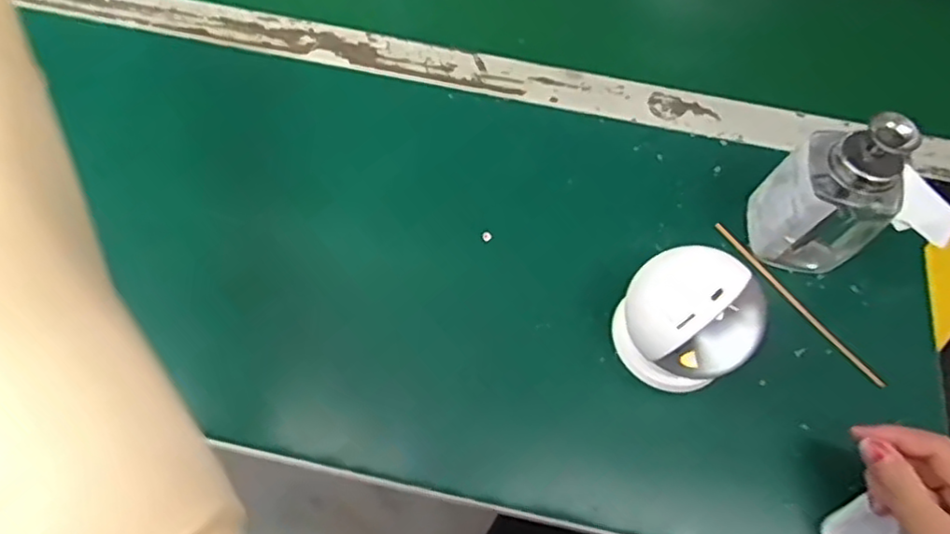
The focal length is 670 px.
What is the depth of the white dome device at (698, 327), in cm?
39.7
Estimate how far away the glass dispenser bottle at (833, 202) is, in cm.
41.9
